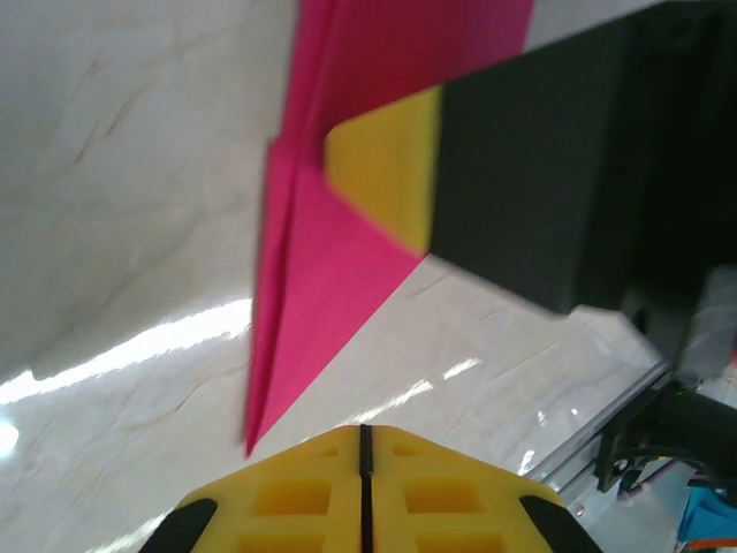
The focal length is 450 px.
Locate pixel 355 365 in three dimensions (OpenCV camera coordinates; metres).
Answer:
(-0.002, 0.031, 0.161)

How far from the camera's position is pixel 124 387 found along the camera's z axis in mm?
112

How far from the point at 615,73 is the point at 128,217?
0.332 ft

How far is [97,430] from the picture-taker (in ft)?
0.36

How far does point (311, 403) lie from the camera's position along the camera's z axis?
0.15 metres

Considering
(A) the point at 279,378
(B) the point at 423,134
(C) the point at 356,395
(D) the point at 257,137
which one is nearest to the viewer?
(B) the point at 423,134

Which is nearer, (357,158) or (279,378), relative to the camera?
(357,158)

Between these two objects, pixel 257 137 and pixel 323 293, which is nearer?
pixel 257 137

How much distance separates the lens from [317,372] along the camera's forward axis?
5.89 inches

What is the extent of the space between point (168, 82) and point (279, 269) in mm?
54

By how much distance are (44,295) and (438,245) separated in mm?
85

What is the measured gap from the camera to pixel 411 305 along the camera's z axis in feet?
0.56

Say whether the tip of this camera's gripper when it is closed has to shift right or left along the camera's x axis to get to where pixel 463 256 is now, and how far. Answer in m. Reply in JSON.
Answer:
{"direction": "right", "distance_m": 0.020}

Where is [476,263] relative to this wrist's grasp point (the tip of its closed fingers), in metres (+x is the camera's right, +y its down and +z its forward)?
(0.023, -0.038, 0.001)

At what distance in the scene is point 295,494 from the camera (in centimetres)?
7.1

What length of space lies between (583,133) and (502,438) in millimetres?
208

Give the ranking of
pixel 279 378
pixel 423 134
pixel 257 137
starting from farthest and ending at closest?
1. pixel 279 378
2. pixel 257 137
3. pixel 423 134

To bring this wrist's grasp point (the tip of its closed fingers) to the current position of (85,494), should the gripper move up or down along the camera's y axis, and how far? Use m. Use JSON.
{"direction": "down", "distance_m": 0.020}

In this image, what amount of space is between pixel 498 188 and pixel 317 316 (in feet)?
0.24

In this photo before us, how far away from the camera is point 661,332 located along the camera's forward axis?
0.09 m

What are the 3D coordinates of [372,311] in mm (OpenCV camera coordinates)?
(4, 12, 157)

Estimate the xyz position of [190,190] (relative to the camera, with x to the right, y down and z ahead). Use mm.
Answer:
(-41, -21, 108)

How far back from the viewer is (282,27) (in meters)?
0.11

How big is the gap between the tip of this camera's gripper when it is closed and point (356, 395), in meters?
0.07

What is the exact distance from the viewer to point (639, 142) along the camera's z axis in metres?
0.09
